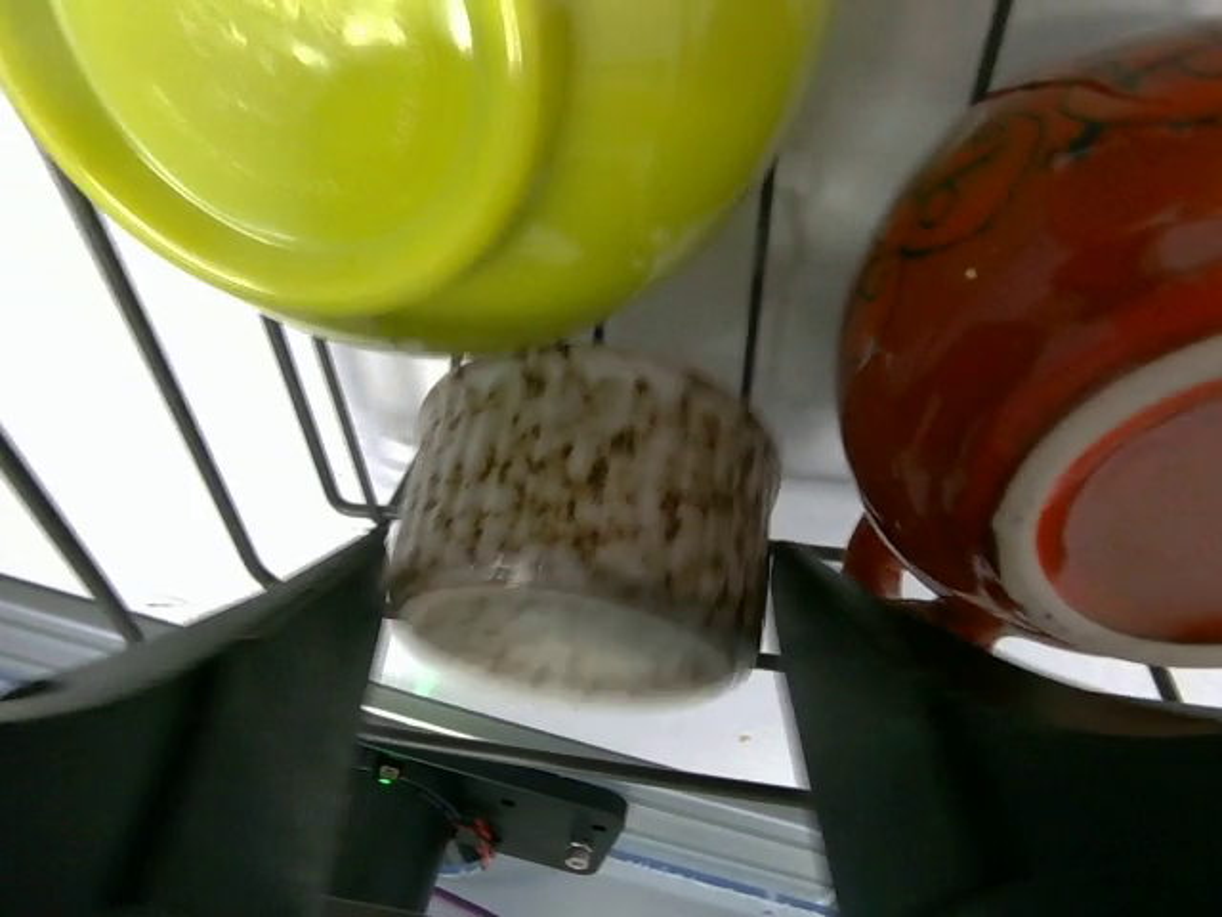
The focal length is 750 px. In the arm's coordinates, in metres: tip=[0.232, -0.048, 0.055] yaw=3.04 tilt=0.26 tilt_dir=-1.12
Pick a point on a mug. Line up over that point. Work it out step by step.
Mug: at (579, 553)
Spot straight below the gripper: (578, 552)
Offset right in the picture: about 0.005 m
Offset up in the picture: about 0.027 m
Picture right, in the arm's axes = (cos(yaw), sin(yaw)) = (cos(3.04), sin(3.04)) = (-0.995, 0.101)
Picture up, in the arm's axes = (-sin(yaw), cos(yaw)) = (-0.101, -0.995)
Move = offset right * picture right + offset up * picture up = 0.005 * (-0.995, 0.101) + 0.027 * (-0.101, -0.995) = (-0.008, -0.026) m
Target = tip + move = (0.232, -0.048) + (-0.008, -0.026) = (0.224, -0.074) m
Distance to move = sqrt((-0.008)^2 + (-0.026)^2) = 0.027 m
Lined up already (within 0.02 m)? 0.027 >= 0.02, so no
